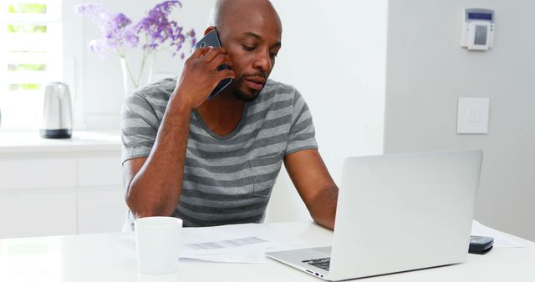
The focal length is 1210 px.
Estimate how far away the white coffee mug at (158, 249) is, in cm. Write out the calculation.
Opposite edges: (158, 216), (158, 274)
Real span across the line of sight ≈ 11.8 cm
Span in pixels = 274 − 216 = 58 px
Distance = focal length × real span ÷ span in pixels = 1210 × 11.8 ÷ 58 = 246.2 cm
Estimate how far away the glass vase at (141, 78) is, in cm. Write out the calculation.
Opposite edges: (125, 57), (125, 95)
Real span across the line of sight ≈ 15.0 cm
Span in pixels = 95 − 57 = 38 px
Distance = focal length × real span ÷ span in pixels = 1210 × 15.0 ÷ 38 = 477.6 cm
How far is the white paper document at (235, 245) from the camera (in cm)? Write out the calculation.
Opposite edges: (180, 249), (305, 245)
Real span across the line of sight ≈ 28.0 cm
Span in pixels = √((305 − 180)² + (249 − 245)²) = 125 px
Distance = focal length × real span ÷ span in pixels = 1210 × 28.0 ÷ 125 = 271.0 cm
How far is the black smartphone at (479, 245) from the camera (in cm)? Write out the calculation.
Opposite edges: (469, 245), (493, 245)
Real span across the line of sight ≈ 5.4 cm
Span in pixels = 493 − 469 = 24 px
Distance = focal length × real span ÷ span in pixels = 1210 × 5.4 ÷ 24 = 272.2 cm
